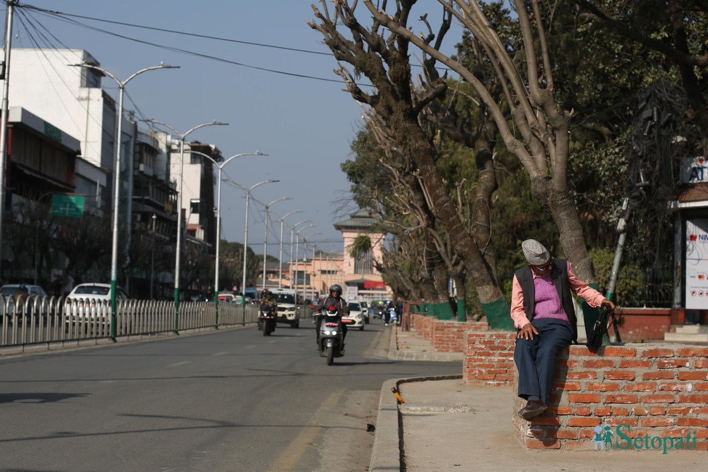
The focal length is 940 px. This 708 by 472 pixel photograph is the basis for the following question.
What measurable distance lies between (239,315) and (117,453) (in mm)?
44525

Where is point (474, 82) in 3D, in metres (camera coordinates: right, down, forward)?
(1.54, -1.97, 12.02)

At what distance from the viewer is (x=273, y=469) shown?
7.74 m

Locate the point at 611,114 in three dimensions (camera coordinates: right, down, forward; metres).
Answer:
(6.26, -2.96, 22.71)

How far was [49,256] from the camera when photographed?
56.3m

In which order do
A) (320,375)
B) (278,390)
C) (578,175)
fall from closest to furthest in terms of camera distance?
(278,390)
(320,375)
(578,175)

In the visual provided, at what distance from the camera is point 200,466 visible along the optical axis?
769cm

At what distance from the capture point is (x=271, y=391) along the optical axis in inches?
550

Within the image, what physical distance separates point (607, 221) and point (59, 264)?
54500 mm

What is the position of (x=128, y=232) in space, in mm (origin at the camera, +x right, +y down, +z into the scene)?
(-17700, -306, 73415)

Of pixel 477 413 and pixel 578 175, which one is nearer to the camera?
pixel 477 413

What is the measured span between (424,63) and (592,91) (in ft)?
12.8

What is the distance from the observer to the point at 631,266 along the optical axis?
25.1 metres

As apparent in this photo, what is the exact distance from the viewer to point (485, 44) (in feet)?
38.0

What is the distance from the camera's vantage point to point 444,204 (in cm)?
1767

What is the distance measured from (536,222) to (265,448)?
63.9 ft

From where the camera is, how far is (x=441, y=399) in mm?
12362

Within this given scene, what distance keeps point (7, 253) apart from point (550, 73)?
53.9 meters

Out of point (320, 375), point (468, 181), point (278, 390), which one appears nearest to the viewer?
point (278, 390)

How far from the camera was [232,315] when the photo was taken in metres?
49.9

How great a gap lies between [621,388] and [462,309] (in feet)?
57.8

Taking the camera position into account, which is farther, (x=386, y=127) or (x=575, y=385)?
(x=386, y=127)
